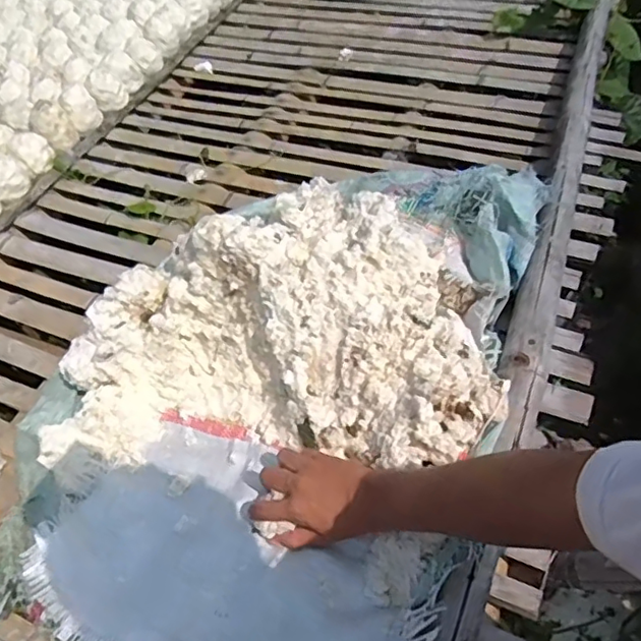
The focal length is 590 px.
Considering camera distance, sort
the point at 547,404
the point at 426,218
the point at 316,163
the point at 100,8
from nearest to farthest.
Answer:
the point at 547,404 < the point at 426,218 < the point at 316,163 < the point at 100,8

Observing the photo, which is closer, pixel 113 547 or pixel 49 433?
pixel 113 547

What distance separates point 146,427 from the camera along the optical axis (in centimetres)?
78.7

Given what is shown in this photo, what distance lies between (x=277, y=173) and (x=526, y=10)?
0.810 meters

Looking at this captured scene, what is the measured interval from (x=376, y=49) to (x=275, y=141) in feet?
1.318

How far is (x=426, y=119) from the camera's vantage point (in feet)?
3.993

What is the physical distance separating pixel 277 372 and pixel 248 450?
4.06 inches

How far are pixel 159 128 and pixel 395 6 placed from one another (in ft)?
2.444

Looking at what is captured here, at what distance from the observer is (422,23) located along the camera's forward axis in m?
1.505

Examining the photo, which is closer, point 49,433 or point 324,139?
point 49,433

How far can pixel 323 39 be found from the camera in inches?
59.60

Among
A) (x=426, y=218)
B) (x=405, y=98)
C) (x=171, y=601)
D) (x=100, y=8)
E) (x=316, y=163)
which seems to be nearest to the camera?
(x=171, y=601)

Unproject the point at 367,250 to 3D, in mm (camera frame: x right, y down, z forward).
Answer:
(57, -84, 713)

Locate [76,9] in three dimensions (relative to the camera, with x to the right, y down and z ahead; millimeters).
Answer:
(-648, -827, 1580)

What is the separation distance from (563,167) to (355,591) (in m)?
0.712

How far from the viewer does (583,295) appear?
6.055 feet

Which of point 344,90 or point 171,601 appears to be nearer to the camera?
point 171,601

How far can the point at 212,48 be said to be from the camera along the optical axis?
1.567m

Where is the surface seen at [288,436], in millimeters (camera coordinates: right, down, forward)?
(-40, 144, 732)

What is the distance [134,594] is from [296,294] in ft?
1.229

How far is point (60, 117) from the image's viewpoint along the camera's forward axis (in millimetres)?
1241

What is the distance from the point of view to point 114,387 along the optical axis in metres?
0.787

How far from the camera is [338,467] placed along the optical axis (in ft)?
2.131
